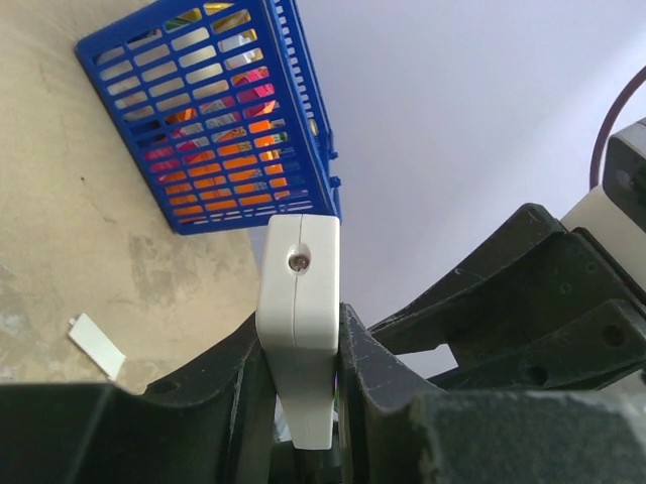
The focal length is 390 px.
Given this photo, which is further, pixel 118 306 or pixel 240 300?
pixel 240 300

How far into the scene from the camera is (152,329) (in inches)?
15.87

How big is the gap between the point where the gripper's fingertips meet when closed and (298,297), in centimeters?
5.4

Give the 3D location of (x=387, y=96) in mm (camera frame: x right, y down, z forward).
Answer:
(114, -295, 776)

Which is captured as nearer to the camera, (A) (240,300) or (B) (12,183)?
(B) (12,183)

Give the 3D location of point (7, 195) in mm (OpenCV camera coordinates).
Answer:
(-229, -36, 276)

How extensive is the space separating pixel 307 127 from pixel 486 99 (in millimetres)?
515

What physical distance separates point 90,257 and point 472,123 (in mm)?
683

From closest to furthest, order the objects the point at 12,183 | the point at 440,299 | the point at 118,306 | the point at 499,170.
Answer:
the point at 440,299
the point at 12,183
the point at 118,306
the point at 499,170

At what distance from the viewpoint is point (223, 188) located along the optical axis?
17.62 inches

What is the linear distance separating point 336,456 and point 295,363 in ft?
1.480

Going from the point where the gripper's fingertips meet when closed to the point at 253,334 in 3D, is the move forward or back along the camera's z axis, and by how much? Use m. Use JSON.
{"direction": "back", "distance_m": 0.042}

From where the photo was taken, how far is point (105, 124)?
1.329 feet

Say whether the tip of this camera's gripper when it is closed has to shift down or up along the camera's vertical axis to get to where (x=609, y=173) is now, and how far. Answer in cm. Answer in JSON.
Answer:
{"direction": "up", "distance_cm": 5.3}

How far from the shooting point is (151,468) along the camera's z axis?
0.045m

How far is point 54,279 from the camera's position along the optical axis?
0.974 ft

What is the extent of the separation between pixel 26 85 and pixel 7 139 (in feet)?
0.199

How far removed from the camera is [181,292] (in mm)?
475

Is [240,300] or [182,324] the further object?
[240,300]

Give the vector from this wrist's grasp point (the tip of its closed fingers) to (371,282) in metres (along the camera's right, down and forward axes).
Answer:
(0.094, 0.051, 0.644)

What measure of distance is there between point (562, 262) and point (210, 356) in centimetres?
15.7

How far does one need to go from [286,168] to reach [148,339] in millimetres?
228

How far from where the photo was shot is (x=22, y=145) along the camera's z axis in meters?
0.298

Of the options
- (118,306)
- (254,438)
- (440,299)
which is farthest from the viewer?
(118,306)

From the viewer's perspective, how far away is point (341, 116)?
789 millimetres

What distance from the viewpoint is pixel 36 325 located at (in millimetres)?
273

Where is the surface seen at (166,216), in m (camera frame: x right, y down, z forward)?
(-0.199, -0.035, 0.478)
